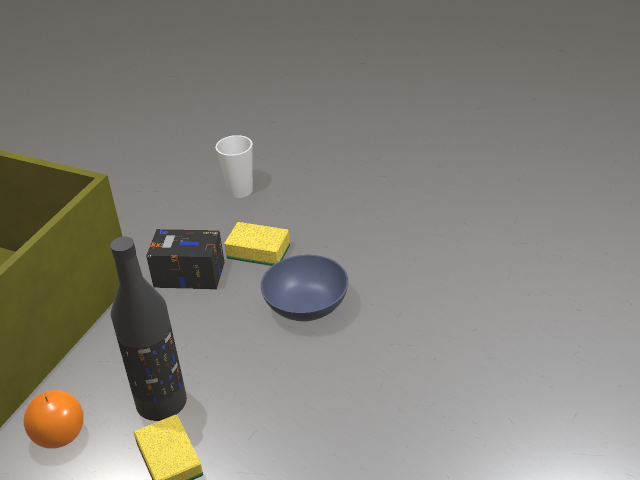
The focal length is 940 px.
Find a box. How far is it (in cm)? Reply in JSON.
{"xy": [186, 259], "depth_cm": 155.3}
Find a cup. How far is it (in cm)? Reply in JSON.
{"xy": [236, 164], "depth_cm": 173.4}
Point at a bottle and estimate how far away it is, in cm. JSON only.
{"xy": [145, 339], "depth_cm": 126.9}
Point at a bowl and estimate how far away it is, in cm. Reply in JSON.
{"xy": [304, 287], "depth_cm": 157.1}
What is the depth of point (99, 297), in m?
1.539
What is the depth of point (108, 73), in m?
2.216
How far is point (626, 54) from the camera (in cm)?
213.2
